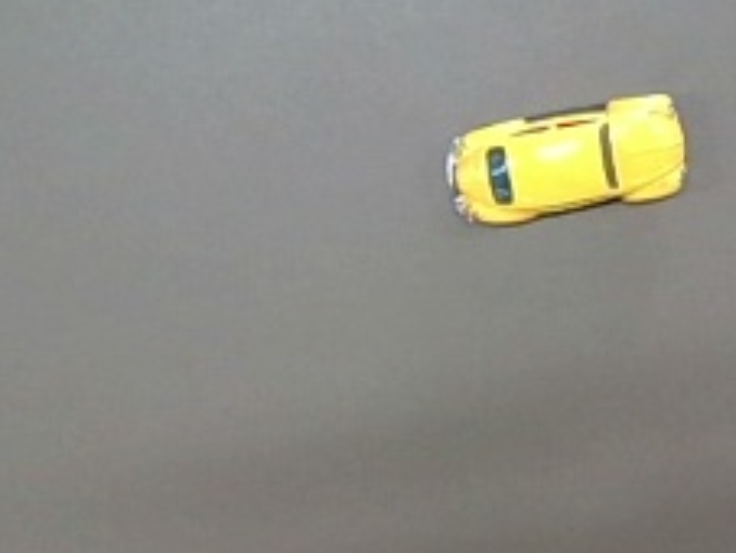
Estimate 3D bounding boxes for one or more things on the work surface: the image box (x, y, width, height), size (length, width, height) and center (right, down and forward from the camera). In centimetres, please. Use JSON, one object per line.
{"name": "yellow toy car", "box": [446, 94, 241, 130], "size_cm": [10.7, 4.7, 2.6], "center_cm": [9.1, -5.4, 58.6]}

